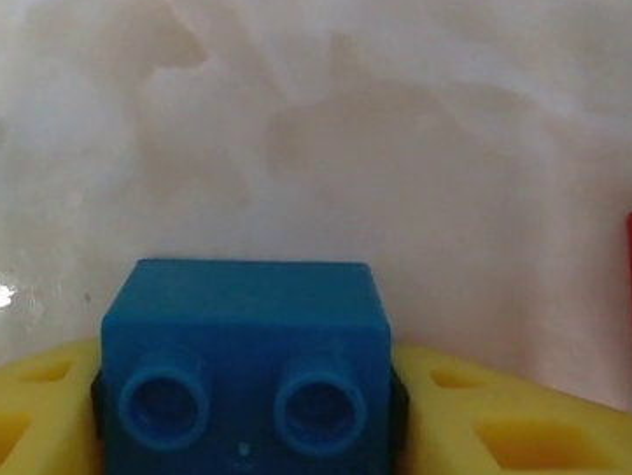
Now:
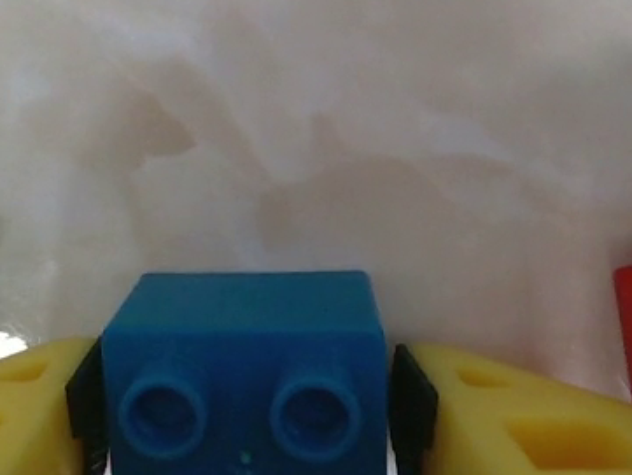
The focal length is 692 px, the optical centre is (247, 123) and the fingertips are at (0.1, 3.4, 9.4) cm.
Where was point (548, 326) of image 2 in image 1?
[556, 265]
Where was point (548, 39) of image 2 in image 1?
out of view
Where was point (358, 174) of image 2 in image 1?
[373, 99]
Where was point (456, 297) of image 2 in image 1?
[463, 231]
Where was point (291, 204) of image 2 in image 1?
[302, 126]
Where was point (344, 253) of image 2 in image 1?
[352, 180]
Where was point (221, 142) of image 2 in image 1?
[234, 58]
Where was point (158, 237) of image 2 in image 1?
[163, 152]
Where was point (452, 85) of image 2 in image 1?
[477, 11]
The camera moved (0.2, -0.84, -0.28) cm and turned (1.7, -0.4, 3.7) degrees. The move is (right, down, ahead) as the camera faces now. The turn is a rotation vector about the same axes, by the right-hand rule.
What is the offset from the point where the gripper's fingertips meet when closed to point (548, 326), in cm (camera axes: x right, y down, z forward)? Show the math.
Match in image 1: (556, 265)
Lens distortion: small
With the camera's turn undone = (556, 265) rotated by (-1.7, 0.4, -3.7) degrees = (573, 266)
Disparity in y = 266 - 326 = -60 px
Pixels from centre = 266 - 123 = 143 px
Depth = (focal length * move down - pixels from centre * move ahead) / disparity = (692 * (-0.84) - 143 * (-0.28)) / (-60) = (-581.28 - (-40.04)) / (-60) = -541.24 / (-60) = 9.0 cm
Right of the camera = (x - centre x) * depth / focal length = (548 - 247) * 9.0 / 692 = 3.9 cm
Down from the camera = (y - centre y) * depth / focal length = (326 - 123) * 9.0 / 692 = 2.6 cm
From the fingertips = (right, down, depth) - fingertips = (3.9, 2.6, 9.0) - (0.1, 3.4, 9.4) = (3.8, -0.8, -0.4) cm
If I closed now, would that point be between the fingertips? maybe
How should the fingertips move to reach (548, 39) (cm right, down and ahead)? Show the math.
Match in image 1: out of view, so can't triangulate
Depth by eye ~ 8.7 cm
Right of the camera = (x - centre x) * depth / focal length = (548 - 247) * 8.7 / 692 = 3.8 cm
Down from the camera = (y - centre y) * depth / focal length = (39 - 123) * 8.7 / 692 = -1.1 cm
From the fingertips = (right, down, depth) - fingertips = (3.8, -1.1, 8.7) - (0.1, 3.4, 9.4) = (3.7, -4.5, -0.7) cm
If I closed now, would that point be between the fingertips? no
